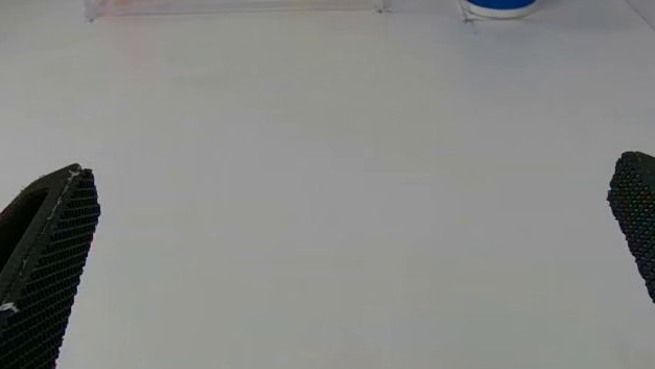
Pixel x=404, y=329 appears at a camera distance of 27.8 cm.
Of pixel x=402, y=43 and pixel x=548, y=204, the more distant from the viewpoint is pixel x=402, y=43.
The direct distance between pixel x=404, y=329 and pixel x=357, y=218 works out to 7.3 cm.
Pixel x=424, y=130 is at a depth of 40.2 cm.
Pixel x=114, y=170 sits 37.0 cm from the camera.
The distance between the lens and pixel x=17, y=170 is 37.0 cm.
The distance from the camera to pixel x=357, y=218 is 33.5 cm.
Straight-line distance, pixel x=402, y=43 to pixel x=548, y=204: 19.7 cm.
